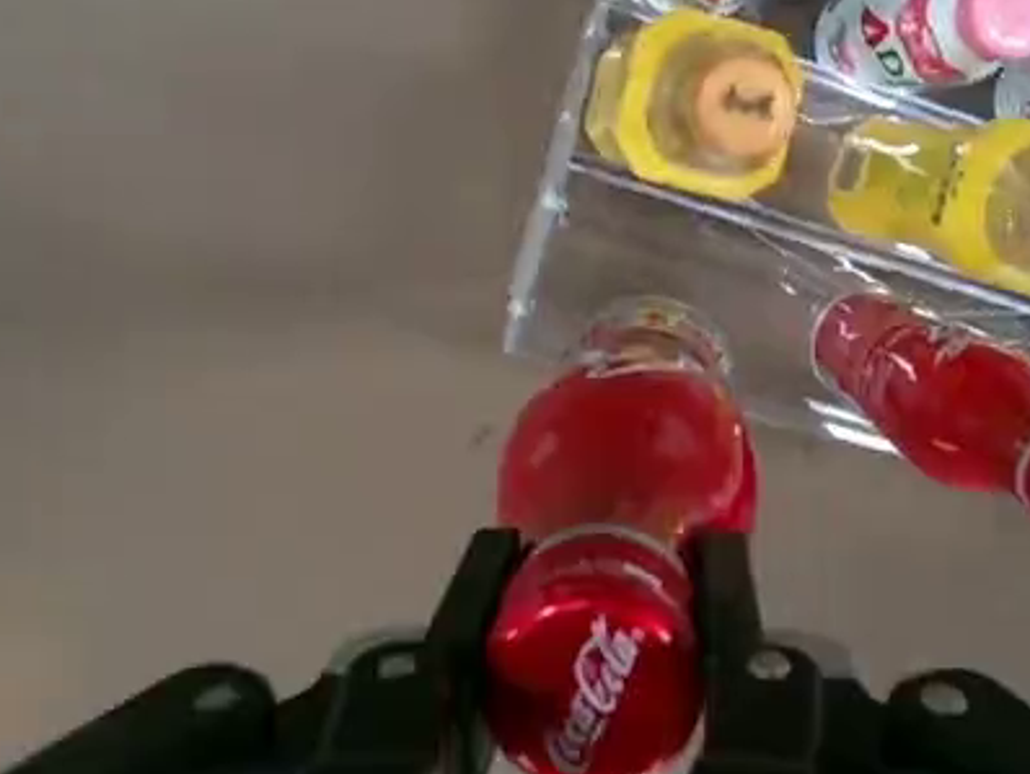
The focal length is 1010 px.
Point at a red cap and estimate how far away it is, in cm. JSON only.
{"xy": [591, 656], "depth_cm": 12.2}
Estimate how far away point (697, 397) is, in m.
0.203
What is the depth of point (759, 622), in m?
0.120
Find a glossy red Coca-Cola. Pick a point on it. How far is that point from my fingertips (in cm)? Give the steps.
Where the fingertips would meet: at (613, 583), depth ≈ 15.6 cm
Glossy red Coca-Cola: at (958, 399), depth ≈ 31.4 cm
Ahead = object depth − fingertip depth = 31.4 − 15.6 = 15.8 cm
Right of the fingertips ≈ 10.0 cm
Down from the fingertips ≈ -0.6 cm
Total distance = √(ahead² + right² + down²) = √(15.8² + 10.0² + (-0.6)²) = 18.7 cm
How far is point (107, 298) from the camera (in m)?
0.571
